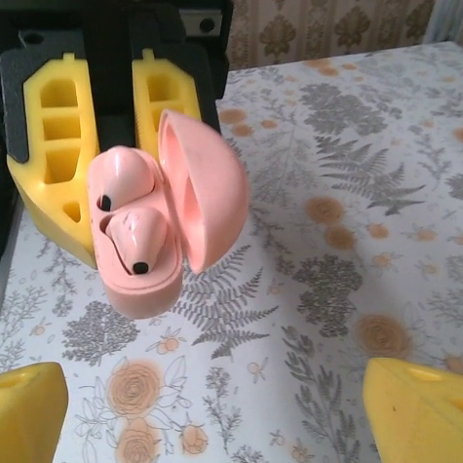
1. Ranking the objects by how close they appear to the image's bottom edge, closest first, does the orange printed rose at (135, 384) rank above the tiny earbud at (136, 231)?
Yes
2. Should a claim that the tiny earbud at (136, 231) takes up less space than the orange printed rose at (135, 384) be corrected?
No
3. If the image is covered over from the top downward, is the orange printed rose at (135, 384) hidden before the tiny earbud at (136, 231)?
No
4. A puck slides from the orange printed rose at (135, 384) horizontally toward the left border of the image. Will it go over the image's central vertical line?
No
